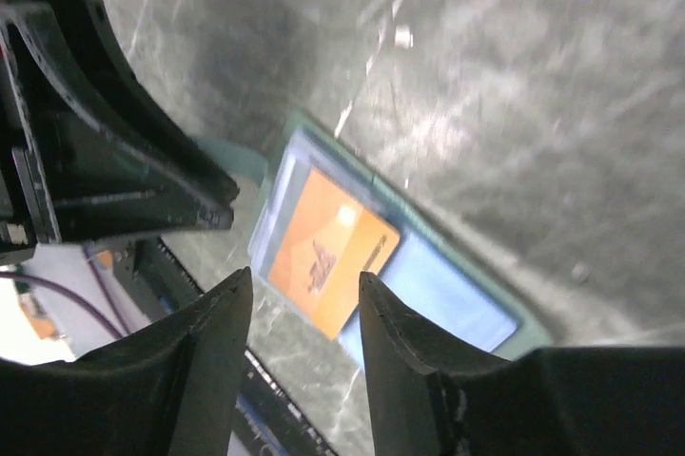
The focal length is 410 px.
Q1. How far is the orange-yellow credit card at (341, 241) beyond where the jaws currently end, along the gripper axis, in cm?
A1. 4.3 cm

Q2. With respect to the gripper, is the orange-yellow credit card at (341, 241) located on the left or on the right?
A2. right

